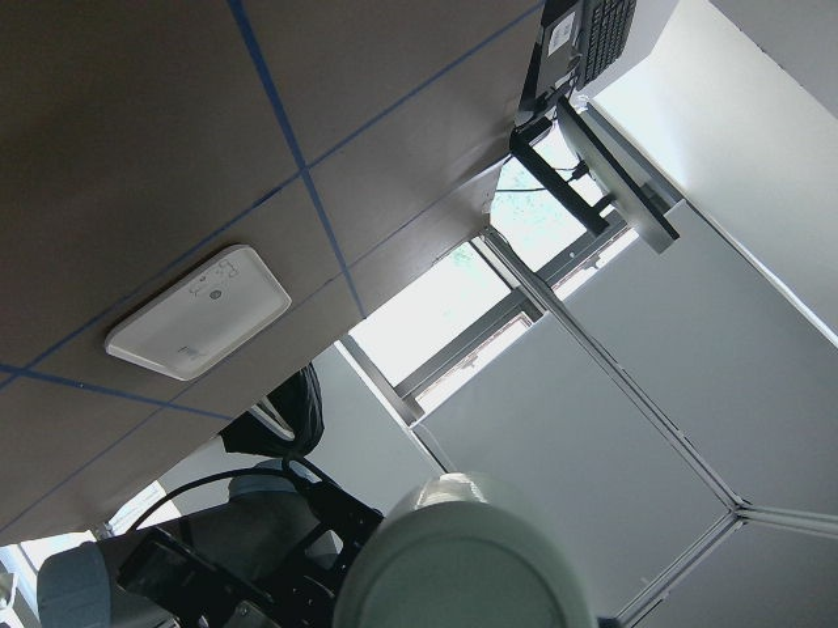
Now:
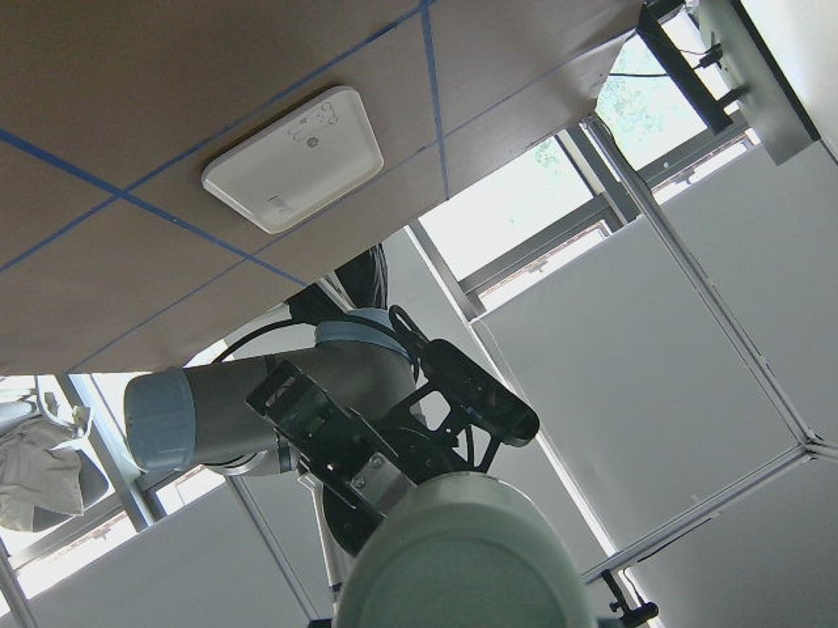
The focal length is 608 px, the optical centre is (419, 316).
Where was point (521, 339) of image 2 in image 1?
[463, 437]
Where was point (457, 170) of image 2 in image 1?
[369, 292]
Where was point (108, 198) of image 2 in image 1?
[7, 378]
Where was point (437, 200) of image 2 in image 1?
[355, 320]
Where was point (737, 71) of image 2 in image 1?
[602, 182]
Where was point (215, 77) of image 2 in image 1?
[107, 258]
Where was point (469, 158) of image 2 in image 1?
[378, 281]
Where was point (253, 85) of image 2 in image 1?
[147, 258]
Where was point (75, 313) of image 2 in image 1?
out of view
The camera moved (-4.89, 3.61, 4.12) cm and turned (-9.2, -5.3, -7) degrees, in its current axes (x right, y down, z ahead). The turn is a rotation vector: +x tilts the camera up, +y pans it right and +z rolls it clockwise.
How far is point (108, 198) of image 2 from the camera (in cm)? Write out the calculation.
Match in image 1: (7, 378)
Lens distortion: small
Without the rotation = (7, 378) rotated by (9.2, 5.3, 7) degrees = (85, 235)
Shift in y = 235 - 198 = 37 px
Pixels from centre = 235 - 316 = -81 px
Depth = (focal length * move down - pixels from centre * move ahead) / shift = (608 * 3.61 - (-81) * 4.12) / 37 = (2194.88 - (-333.72)) / 37 = 2528.6 / 37 = 68.3 cm
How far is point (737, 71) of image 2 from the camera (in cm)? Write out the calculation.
Match in image 1: (602, 182)
Lens distortion: small
Without the rotation = (602, 182) rotated by (9.2, 5.3, 7) degrees = (699, 98)
Shift in x = 699 - 737 = -38 px
Pixels from centre = 699 - 419 = 280 px
Depth = (focal length * move right - pixels from centre * move ahead) / shift = (608 * (-4.89) - 280 * 4.12) / (-38) = (-2973.12 - 1153.6) / (-38) = -4126.72 / (-38) = 108.6 cm
